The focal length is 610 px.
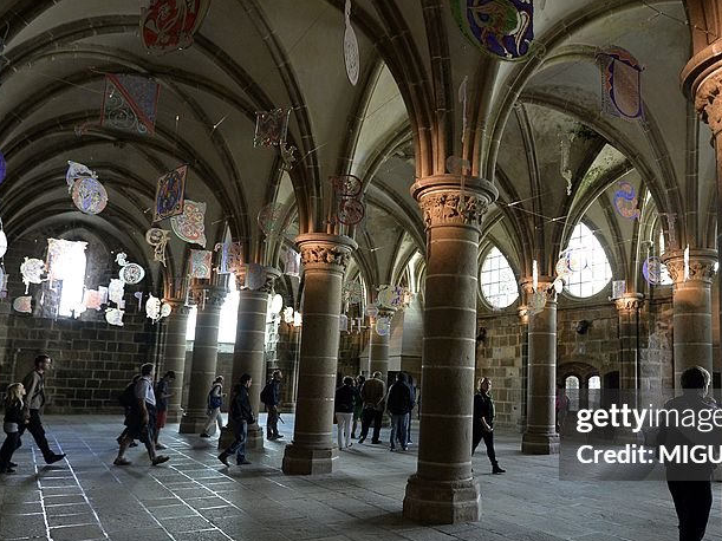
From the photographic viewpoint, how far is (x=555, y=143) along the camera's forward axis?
1407 centimetres

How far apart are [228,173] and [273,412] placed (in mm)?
5328

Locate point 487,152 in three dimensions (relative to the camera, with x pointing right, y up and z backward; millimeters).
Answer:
(1590, 1456, -7565)

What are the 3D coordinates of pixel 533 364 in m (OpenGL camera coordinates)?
(3.90, -2.11, -13.35)

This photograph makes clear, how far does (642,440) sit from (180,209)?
1277 cm

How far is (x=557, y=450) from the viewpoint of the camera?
1270 centimetres

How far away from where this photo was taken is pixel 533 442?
12.8m

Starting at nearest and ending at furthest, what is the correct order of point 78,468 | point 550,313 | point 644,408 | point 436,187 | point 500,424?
1. point 436,187
2. point 78,468
3. point 550,313
4. point 644,408
5. point 500,424

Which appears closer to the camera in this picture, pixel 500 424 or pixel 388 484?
pixel 388 484

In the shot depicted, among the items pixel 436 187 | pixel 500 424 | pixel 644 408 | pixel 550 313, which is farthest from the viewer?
pixel 500 424

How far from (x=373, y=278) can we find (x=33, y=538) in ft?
58.1

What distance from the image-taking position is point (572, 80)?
1145 cm

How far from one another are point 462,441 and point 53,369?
20982mm

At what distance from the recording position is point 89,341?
80.0 feet

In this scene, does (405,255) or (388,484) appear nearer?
(388,484)

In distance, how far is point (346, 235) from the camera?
33.3 ft

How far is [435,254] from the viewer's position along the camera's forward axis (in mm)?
6998

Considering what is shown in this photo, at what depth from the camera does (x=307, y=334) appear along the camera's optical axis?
949cm

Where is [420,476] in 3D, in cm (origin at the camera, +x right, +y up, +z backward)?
(65, -222, -648)

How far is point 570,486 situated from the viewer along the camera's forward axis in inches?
331

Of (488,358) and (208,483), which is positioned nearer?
(208,483)

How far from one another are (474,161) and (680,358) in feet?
19.5

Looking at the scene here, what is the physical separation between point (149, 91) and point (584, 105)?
809 centimetres
